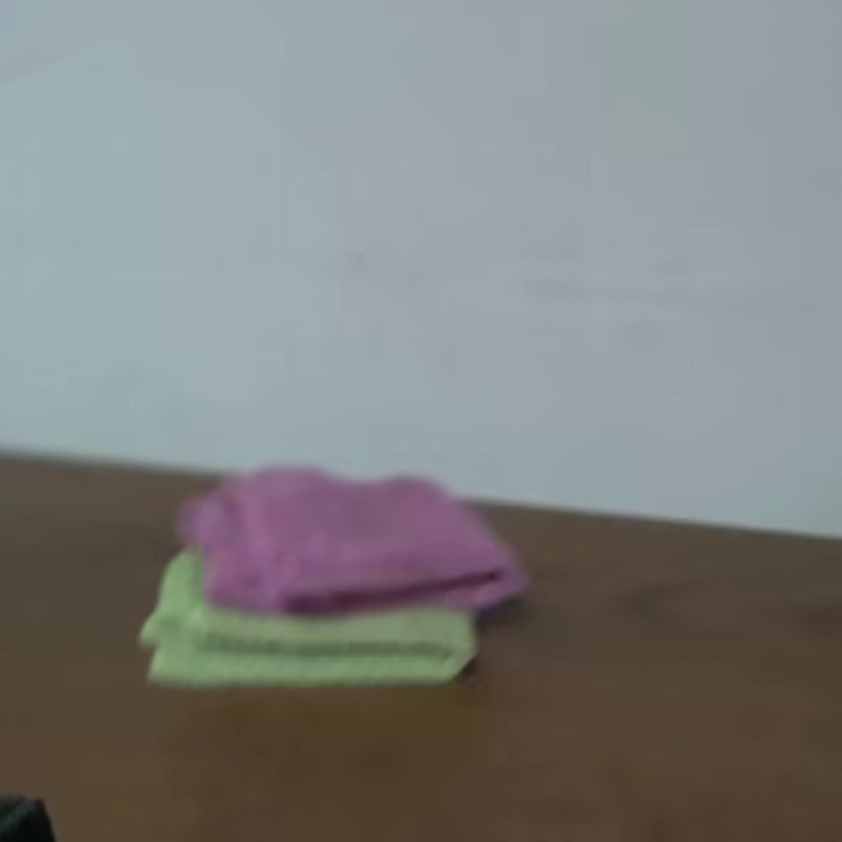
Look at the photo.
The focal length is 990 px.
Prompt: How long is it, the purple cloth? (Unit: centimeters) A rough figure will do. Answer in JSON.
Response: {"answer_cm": 16}

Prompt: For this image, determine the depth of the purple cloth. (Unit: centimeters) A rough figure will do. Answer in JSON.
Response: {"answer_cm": 49}

